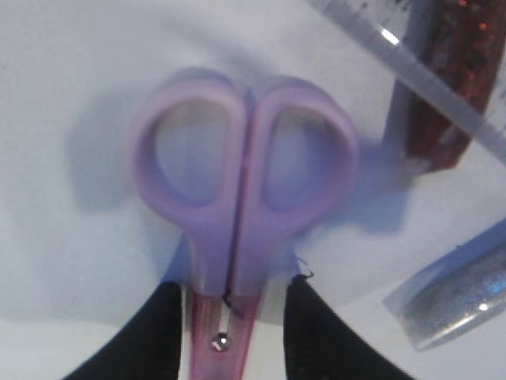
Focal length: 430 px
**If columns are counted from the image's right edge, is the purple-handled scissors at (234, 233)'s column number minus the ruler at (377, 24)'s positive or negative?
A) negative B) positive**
B

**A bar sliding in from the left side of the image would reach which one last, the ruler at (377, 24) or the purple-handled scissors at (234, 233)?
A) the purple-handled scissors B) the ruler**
B

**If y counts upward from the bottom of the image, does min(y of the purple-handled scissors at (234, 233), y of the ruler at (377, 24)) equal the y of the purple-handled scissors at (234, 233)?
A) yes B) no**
A

